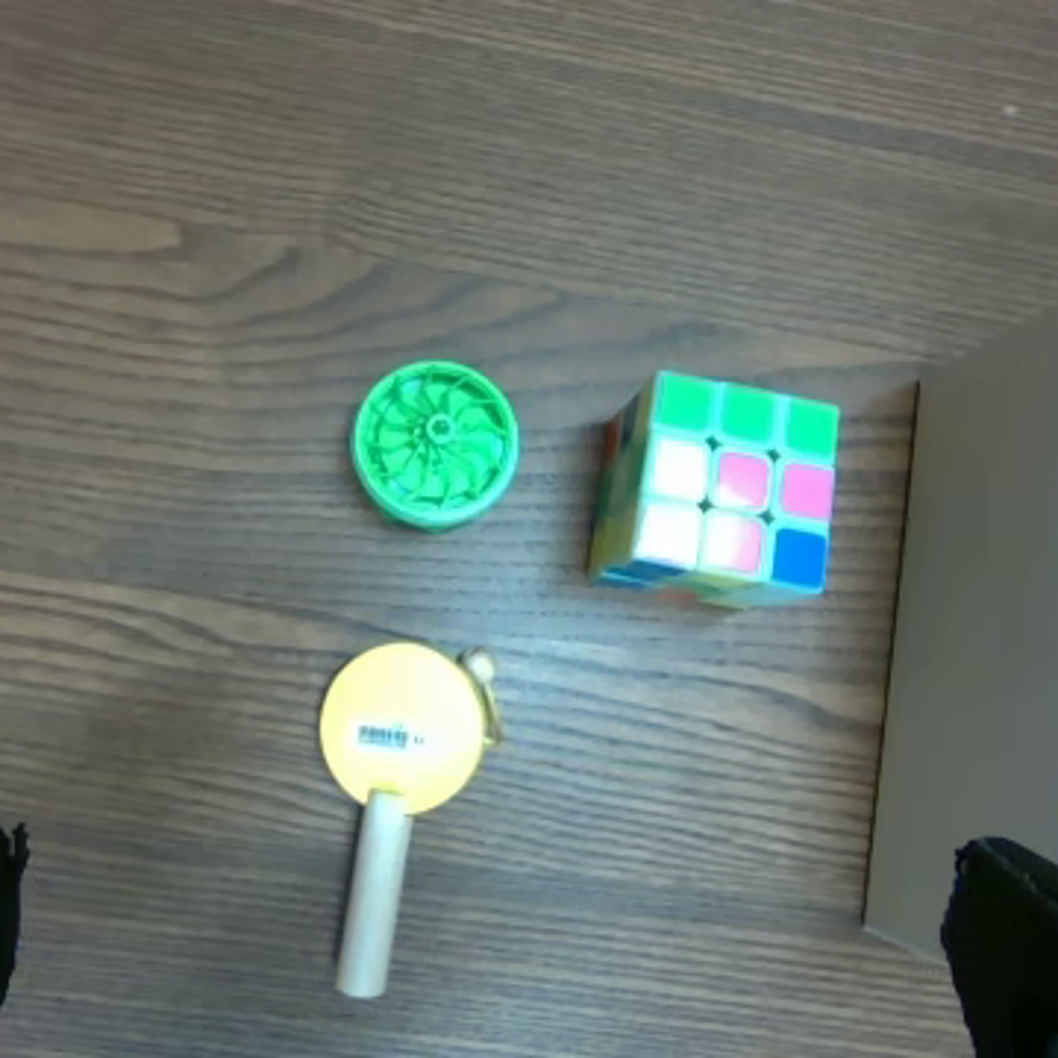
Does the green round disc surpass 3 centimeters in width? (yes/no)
yes
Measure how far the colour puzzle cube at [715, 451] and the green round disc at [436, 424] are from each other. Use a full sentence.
Taking depth into account, the colour puzzle cube at [715, 451] and the green round disc at [436, 424] are 8.5 centimeters apart.
